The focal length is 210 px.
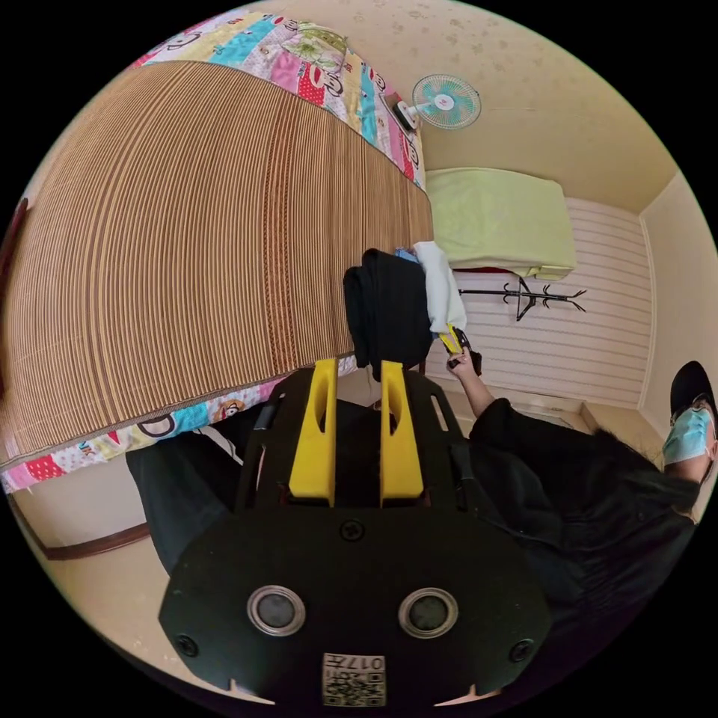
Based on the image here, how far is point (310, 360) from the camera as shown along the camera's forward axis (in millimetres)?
528

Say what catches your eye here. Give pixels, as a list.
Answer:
- white long sleeve (441, 291)
- fan (446, 101)
- striped bamboo mat (186, 224)
- patchwork quilt (314, 60)

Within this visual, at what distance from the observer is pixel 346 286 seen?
1.854ft
